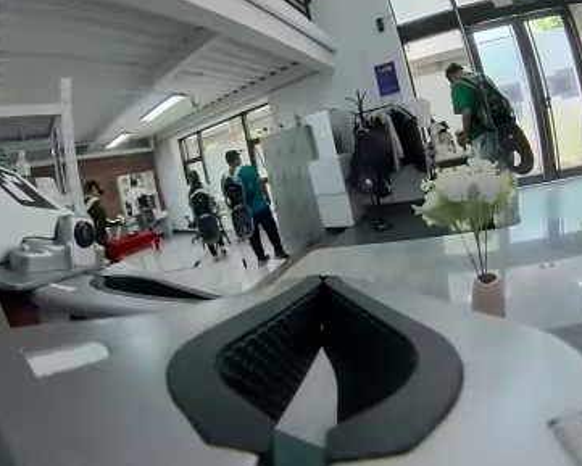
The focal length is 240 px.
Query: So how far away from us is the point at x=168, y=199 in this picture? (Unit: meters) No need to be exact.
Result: Around 5.66 meters.
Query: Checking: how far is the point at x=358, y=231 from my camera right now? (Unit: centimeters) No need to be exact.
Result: Around 299 centimeters.
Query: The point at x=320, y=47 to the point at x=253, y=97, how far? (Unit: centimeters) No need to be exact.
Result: Around 166 centimeters.
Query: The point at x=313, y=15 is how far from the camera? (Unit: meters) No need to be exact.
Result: Around 2.82 meters.
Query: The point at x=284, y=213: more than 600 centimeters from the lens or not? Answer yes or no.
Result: No.
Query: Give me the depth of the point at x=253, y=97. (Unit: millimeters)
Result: Around 3952 millimeters.
